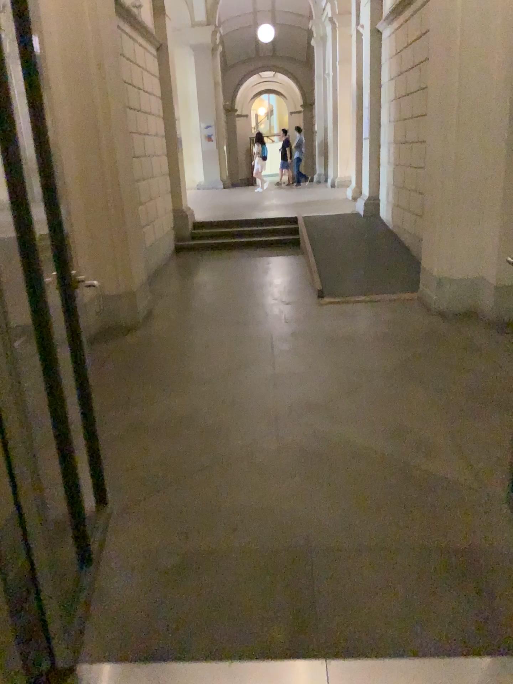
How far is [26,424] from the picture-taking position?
1.59 meters

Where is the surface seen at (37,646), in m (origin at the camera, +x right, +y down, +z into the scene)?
(-0.66, 0.94, 1.71)

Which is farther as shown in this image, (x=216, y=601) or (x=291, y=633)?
(x=216, y=601)

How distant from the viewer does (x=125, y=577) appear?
2.09m

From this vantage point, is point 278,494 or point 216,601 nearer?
point 216,601

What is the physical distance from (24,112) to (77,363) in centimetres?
87

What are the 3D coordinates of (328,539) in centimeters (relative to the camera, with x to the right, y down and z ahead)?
(28, 80, 221)

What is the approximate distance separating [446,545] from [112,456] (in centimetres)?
166

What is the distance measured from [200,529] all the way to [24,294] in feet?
4.07

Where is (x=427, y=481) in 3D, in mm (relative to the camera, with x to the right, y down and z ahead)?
(773, 658, 2553)

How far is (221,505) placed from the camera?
2.47 meters

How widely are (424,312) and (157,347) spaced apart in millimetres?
2318

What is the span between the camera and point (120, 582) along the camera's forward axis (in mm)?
2061

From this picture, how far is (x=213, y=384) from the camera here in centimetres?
380

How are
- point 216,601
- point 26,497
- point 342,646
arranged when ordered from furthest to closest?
point 216,601 → point 342,646 → point 26,497

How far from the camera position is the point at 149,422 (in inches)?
130

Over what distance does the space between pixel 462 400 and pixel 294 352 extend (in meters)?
1.35

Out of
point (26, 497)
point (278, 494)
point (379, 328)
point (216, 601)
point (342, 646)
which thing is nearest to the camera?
point (26, 497)

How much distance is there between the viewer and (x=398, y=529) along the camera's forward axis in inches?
88.5

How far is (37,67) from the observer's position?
1.92m

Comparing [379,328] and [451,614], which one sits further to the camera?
[379,328]

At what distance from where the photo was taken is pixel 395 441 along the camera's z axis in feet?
9.57

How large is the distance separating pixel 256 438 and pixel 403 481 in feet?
2.74
